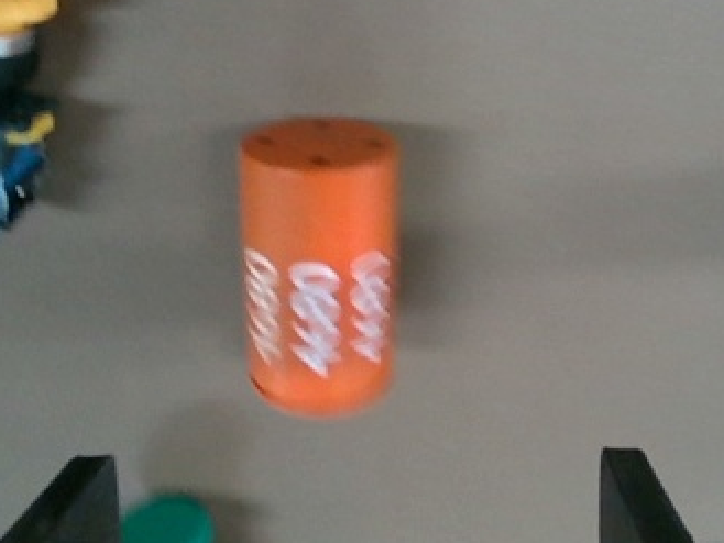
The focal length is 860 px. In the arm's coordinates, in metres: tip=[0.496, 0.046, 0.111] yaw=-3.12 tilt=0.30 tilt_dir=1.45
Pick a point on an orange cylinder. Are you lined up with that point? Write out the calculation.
Orange cylinder: pixel (317, 176)
Spot straight below the gripper: (393, 254)
Gap right in the image ≈ -0.019 m
Gap up in the image ≈ 0.028 m
Image right, in the arm's axes = (cos(yaw), sin(yaw)) = (cos(-3.12), sin(-3.12)) = (-1.000, -0.022)
Image up, in the arm's axes = (-sin(yaw), cos(yaw)) = (0.022, -1.000)
Move = gap right × image right + gap up × image up = -0.019 × (-1.000, -0.022) + 0.028 × (0.022, -1.000) = (0.020, -0.028) m
Target = tip + move = (0.496, 0.046) + (0.020, -0.028) = (0.516, 0.018) m
Distance to move = √(0.020² + (-0.028)²) = 0.034 m
Lined up (within 0.02 m)? 0.034 ≥ 0.02, so no
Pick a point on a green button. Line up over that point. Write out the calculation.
Green button: pixel (168, 533)
Spot straight below the gripper: (393, 254)
Gap right in the image ≈ -0.086 m
Gap up in the image ≈ -0.120 m
Image right, in the arm's axes = (cos(yaw), sin(yaw)) = (cos(-3.12), sin(-3.12)) = (-1.000, -0.022)
Image up, in the arm's axes = (-sin(yaw), cos(yaw)) = (0.022, -1.000)
Move = gap right × image right + gap up × image up = -0.086 × (-1.000, -0.022) + (-0.120) × (0.022, -1.000) = (0.083, 0.122) m
Target = tip + move = (0.496, 0.046) + (0.083, 0.122) = (0.579, 0.168) m
Distance to move = √(0.083² + 0.122²) = 0.148 m
Lined up to begin with (within 0.02 m)? 0.148 ≥ 0.02, so no
